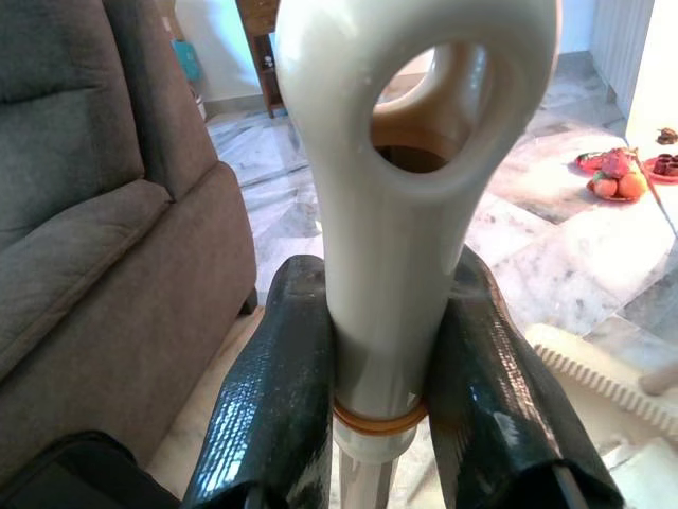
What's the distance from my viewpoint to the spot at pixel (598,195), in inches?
Roughly 54.2 in.
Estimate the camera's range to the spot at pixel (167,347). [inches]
Roughly 33.9 in.
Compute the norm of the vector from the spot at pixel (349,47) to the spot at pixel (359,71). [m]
Roughly 0.004 m.
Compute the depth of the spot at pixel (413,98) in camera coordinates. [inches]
Roughly 3.0 in.
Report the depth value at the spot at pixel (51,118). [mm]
Roughly 800 mm.
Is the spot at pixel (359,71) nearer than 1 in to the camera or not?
No.
